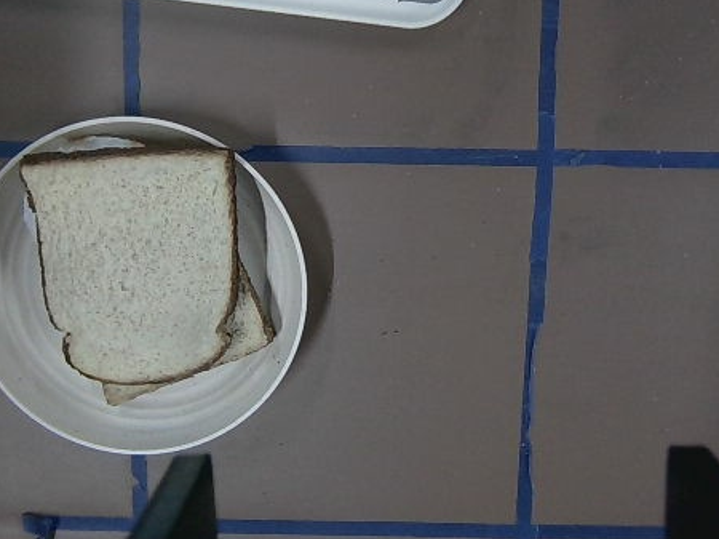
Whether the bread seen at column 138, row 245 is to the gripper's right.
Nope

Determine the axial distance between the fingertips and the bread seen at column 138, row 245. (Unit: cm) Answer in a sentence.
The approach depth from the fingertips to the bread seen at column 138, row 245 is about 24.9 cm.

